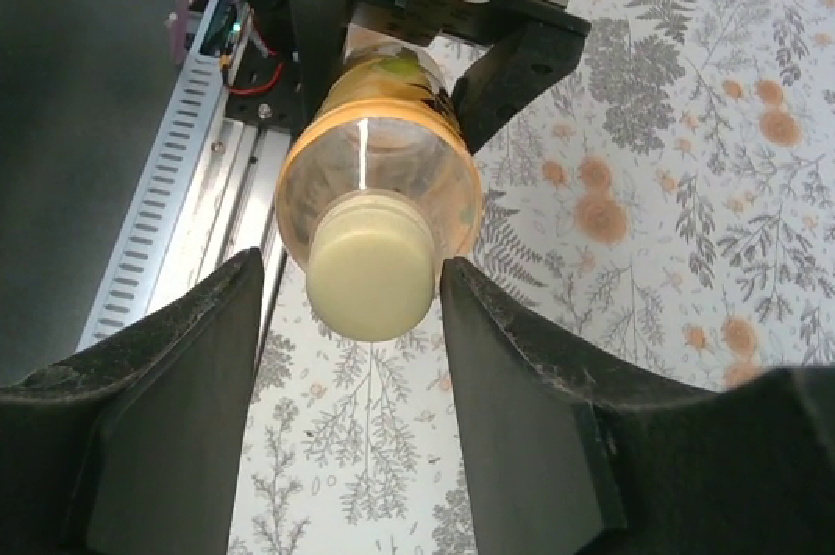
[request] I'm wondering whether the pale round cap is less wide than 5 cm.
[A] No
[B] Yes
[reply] B
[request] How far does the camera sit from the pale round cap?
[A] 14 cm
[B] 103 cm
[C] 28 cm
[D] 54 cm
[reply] A
